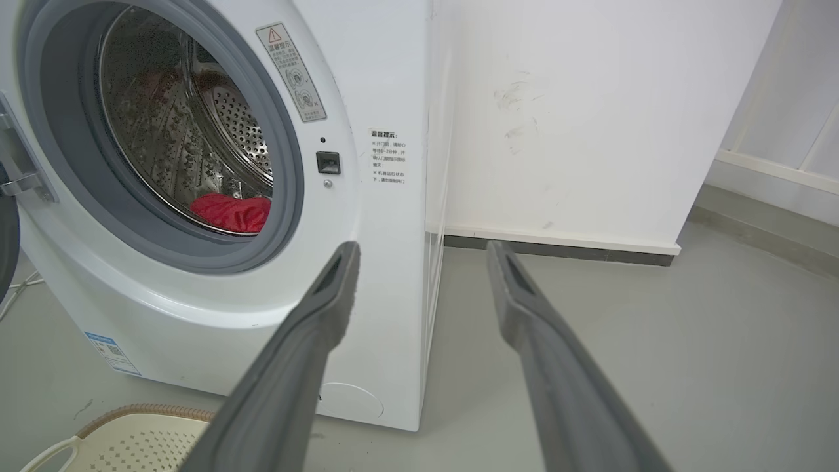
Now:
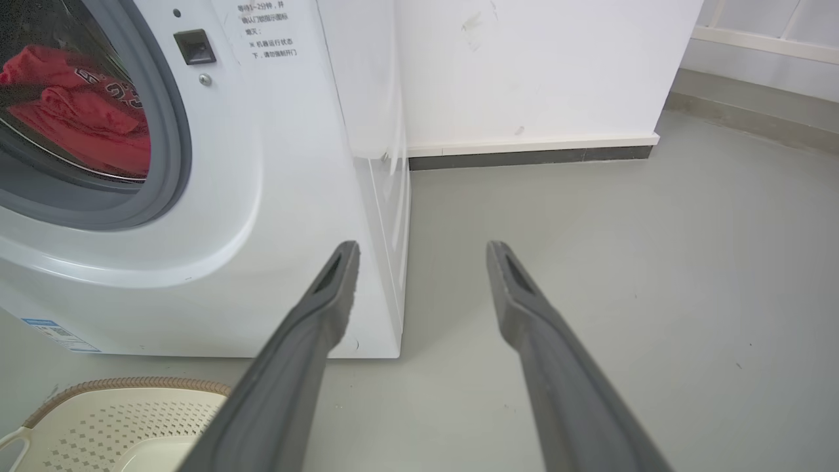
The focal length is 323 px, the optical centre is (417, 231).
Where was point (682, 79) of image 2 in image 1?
[705, 194]
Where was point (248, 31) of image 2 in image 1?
[374, 164]
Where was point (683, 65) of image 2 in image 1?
[706, 182]
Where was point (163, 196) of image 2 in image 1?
[261, 255]
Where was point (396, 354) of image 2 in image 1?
[415, 427]
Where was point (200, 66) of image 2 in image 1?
[327, 175]
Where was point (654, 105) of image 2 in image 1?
[676, 217]
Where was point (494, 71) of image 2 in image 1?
[531, 173]
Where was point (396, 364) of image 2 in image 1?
[413, 437]
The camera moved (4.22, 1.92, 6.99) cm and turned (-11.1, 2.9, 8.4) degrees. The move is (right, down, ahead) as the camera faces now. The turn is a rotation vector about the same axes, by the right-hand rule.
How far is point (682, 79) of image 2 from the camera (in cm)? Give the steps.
Same point in image 1: (705, 194)
Lens distortion: too large to triangulate
Depth ~ 111.4 cm
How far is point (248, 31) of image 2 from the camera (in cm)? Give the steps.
Same point in image 1: (374, 164)
Lens distortion: small
With the camera's turn undone = (374, 164) rotated by (11.1, -2.9, -8.4) degrees = (339, 103)
Parallax in x = 339 - 248 = 91 px
Pixels from centre = 339 - 417 = -78 px
Depth = (focal length * move right - pixels from centre * move ahead) / parallax = (323 * 4.22 - (-78) * 6.99) / 91 = (1363.06 - (-545.22)) / 91 = 1908.28 / 91 = 21.0 cm
